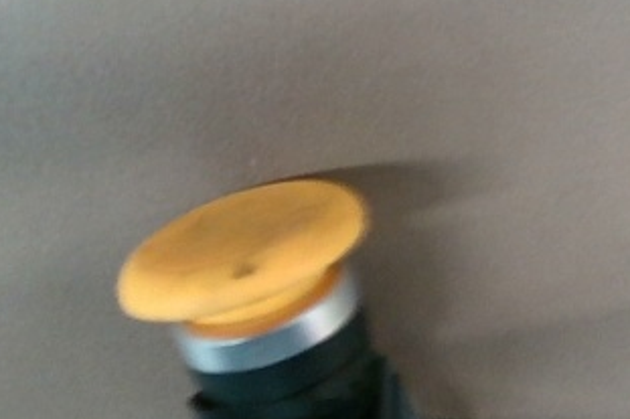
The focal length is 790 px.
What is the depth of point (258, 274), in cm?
11.0
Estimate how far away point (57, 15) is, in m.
0.129
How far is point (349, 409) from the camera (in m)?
0.122
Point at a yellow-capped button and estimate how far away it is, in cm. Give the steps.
Pixel: (242, 249)
Edge pixels: (120, 304), (370, 221)
Span in pixels = sqrt((370 - 120)^2 + (304 - 221)^2) = 263 px
Real span: about 3.9 cm
Depth = focal length * real span / span in pixels = 790 * 3.9 / 263 = 11.7 cm
